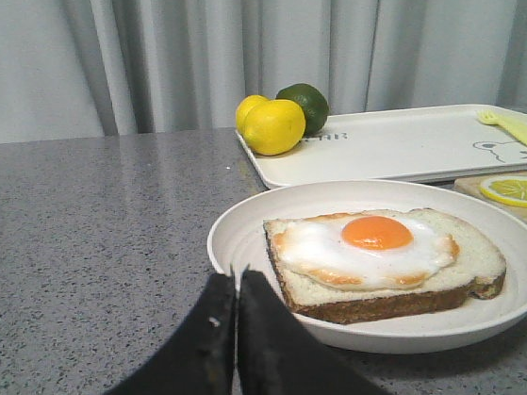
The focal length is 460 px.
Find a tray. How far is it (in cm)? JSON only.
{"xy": [436, 144], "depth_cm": 54.9}
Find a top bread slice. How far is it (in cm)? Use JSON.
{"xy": [476, 274], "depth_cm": 25.6}
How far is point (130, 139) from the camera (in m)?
0.670
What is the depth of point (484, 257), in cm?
27.1
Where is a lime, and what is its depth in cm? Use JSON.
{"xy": [311, 100], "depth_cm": 58.7}
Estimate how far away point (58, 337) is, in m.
0.256
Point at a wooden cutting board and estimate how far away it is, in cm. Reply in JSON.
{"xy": [466, 185], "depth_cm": 38.8}
